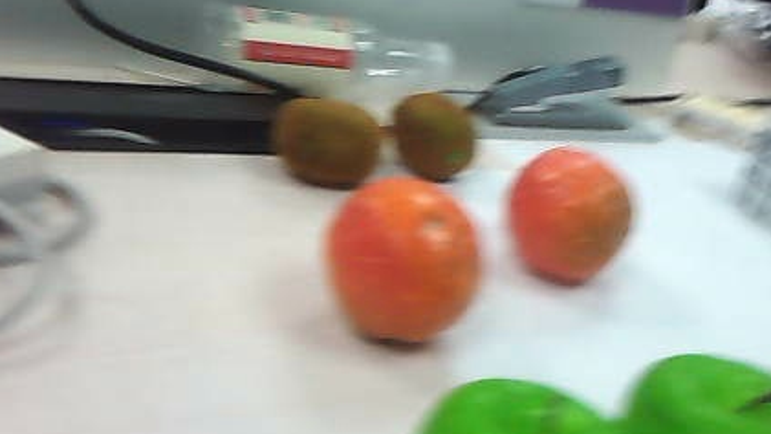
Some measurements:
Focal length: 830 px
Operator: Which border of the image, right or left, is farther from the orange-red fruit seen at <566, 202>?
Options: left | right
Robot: left
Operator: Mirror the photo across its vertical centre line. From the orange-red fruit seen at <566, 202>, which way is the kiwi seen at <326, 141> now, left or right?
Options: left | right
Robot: right
